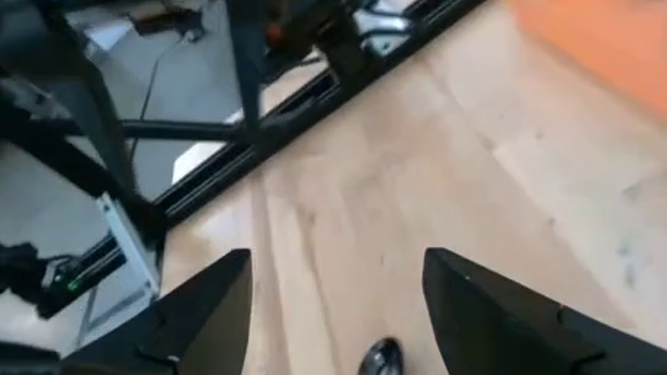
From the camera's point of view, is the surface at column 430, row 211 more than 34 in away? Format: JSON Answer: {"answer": false}
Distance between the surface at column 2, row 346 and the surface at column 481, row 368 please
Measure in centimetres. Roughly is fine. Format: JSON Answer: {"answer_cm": 149}
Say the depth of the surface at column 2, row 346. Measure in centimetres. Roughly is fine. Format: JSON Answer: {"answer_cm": 119}
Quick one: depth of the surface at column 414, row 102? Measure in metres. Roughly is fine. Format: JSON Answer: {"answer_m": 0.52}
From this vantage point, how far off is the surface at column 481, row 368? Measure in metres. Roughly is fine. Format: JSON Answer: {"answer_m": 0.08}
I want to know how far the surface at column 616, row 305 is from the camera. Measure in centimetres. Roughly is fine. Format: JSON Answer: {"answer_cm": 29}
